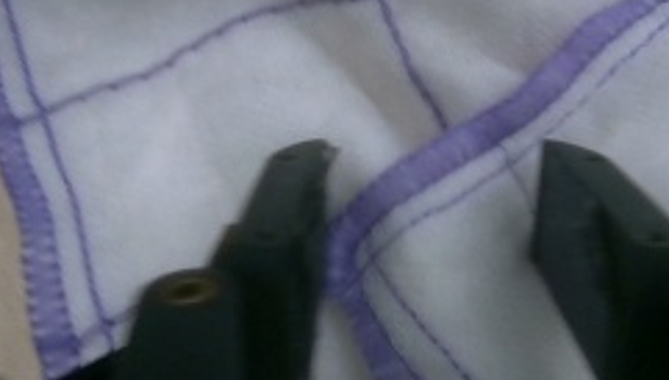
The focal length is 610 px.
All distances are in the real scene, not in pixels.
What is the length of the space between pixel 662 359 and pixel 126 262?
0.07 m

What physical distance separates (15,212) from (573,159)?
0.09m

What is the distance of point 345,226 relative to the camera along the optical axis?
97 millimetres

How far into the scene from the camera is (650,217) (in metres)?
0.07

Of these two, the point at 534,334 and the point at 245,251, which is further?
the point at 534,334

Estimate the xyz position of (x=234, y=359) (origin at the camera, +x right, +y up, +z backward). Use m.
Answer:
(-0.009, -0.016, -0.058)

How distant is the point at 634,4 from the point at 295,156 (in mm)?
78

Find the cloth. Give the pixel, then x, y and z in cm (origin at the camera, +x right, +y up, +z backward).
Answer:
[204,23], at (-2.3, 3.0, -10.8)

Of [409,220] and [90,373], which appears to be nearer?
[90,373]

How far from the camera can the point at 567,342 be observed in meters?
0.09

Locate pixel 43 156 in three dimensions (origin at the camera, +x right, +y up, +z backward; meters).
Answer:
(-0.046, 0.005, -0.098)

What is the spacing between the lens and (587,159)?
0.286 feet

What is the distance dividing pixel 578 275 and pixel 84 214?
74 mm

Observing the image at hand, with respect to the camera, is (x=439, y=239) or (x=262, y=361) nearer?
(x=262, y=361)

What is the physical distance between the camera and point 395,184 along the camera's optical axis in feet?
0.32

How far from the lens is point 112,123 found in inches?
3.95

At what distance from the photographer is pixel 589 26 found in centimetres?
11.3

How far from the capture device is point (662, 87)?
11.1 centimetres
